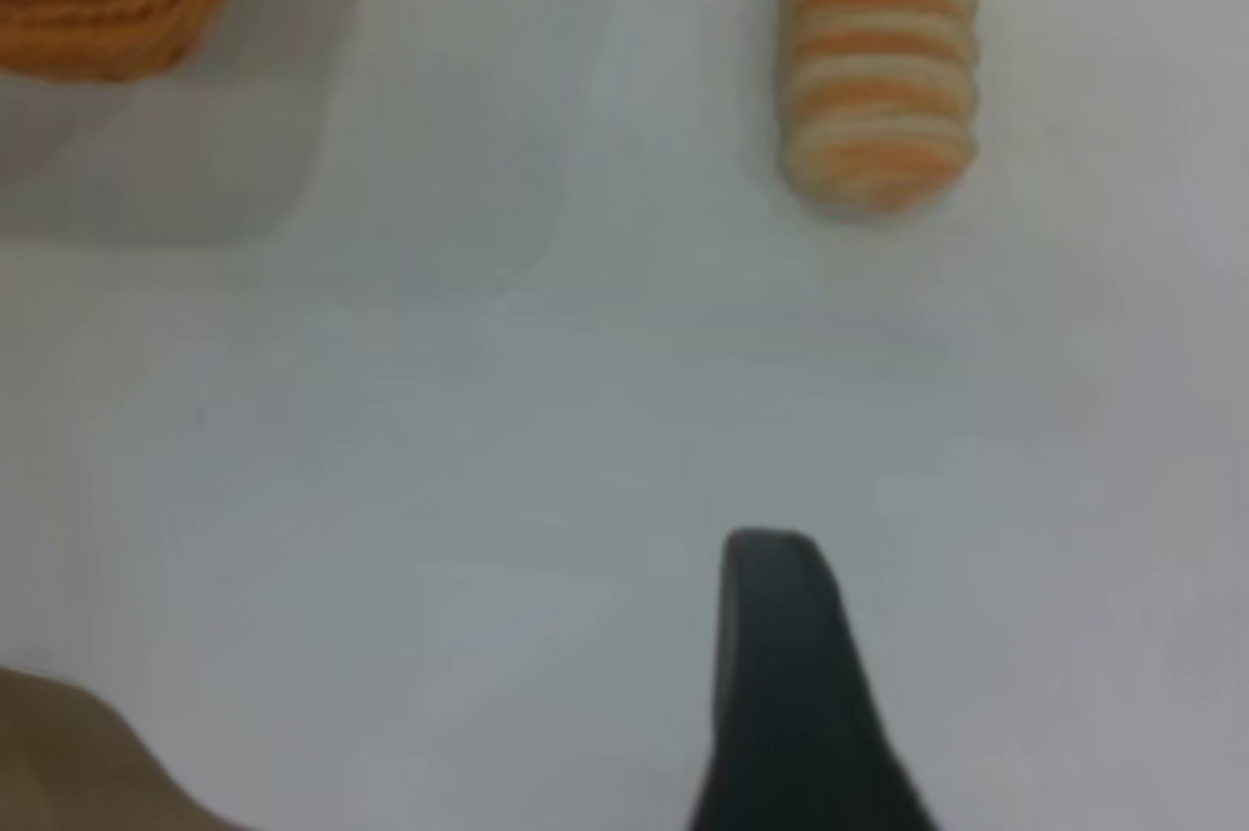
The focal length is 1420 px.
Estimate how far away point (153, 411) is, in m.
0.45
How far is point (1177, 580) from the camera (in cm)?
43.0
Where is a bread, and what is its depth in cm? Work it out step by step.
Position in the image: (881, 3)
Edges: (785, 15), (975, 15)
Size in pixels = 975 − 785 = 190 px
Real size ≈ 6.0 cm
Depth = focal length × real size ÷ size in pixels = 1420 × 6.0 ÷ 190 = 44.8 cm
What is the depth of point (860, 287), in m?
0.46
